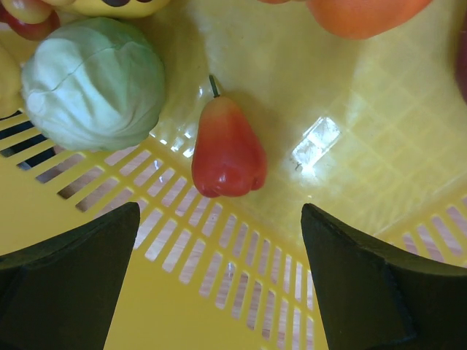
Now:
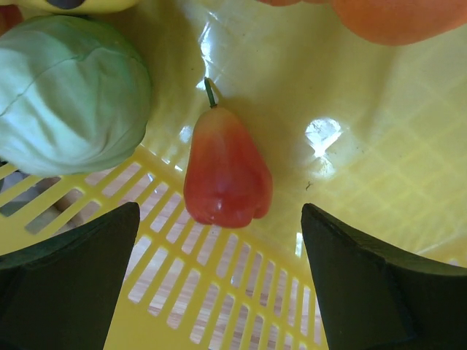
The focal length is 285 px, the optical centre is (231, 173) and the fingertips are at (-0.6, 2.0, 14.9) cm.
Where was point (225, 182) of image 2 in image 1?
[228, 157]
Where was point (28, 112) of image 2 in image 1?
[75, 88]
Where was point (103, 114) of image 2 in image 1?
[132, 92]
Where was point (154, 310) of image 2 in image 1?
[167, 267]
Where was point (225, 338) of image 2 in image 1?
[229, 296]
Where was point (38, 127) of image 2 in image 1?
[81, 100]
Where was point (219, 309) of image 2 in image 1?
[223, 274]
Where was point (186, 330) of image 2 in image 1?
[195, 287]
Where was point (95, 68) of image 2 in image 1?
[128, 56]
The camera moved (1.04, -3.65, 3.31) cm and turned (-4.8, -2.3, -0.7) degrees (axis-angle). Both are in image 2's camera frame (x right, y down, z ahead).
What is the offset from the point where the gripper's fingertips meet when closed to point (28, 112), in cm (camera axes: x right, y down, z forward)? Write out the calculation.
Same point in image 1: (75, 88)
Lens distortion: small
With the camera's turn undone = (75, 88) rotated by (4.8, 2.3, 0.7) degrees = (86, 62)
Disparity in x = 86 - 28 = 58 px
Pixels from centre = 86 - 231 = -145 px
Depth = (focal length * move right - pixels from centre * move ahead) / disparity = (285 * 1.04 - (-145) * 3.31) / 58 = (296.4 - (-479.95)) / 58 = 776.35 / 58 = 13.4 cm
Right of the camera ≈ -9.7 cm
Down from the camera ≈ -2.9 cm
Offset = (right, down, depth) - fingertips = (-9.7, -2.9, 13.4) - (-0.6, 2.0, 14.9) = (-9.1, -4.9, -1.5) cm
If I closed now, would that point be between the fingertips? no
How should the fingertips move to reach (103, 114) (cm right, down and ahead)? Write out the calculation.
Same point in image 1: (132, 92)
Lens distortion: small
With the camera's turn undone = (132, 92) rotated by (4.8, 2.3, 0.7) degrees = (143, 66)
Disparity in y = 66 - 114 = -48 px
Pixels from centre = 66 - 173 = -107 px
Depth = (focal length * move down - pixels from centre * move ahead) / disparity = (285 * (-3.65) - (-107) * 3.31) / (-48) = (-1040.25 - (-354.17)) / (-48) = -686.08 / (-48) = 14.3 cm
Right of the camera = (x - centre x) * depth / focal length = (103 - 231) * 14.3 / 285 = -6.4 cm
Down from the camera = (y - centre y) * depth / focal length = (114 - 173) * 14.3 / 285 = -3.0 cm
Offset = (right, down, depth) - fingertips = (-6.4, -3.0, 14.3) - (-0.6, 2.0, 14.9) = (-5.8, -5.0, -0.6) cm
If I closed now, would that point be between the fingertips? no
